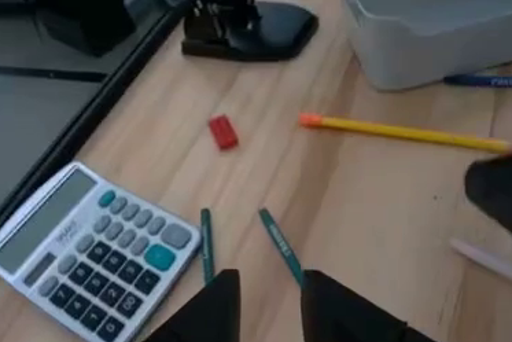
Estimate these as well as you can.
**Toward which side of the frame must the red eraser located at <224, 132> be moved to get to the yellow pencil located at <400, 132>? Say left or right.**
Right

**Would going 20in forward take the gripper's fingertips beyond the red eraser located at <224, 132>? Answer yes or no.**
Yes

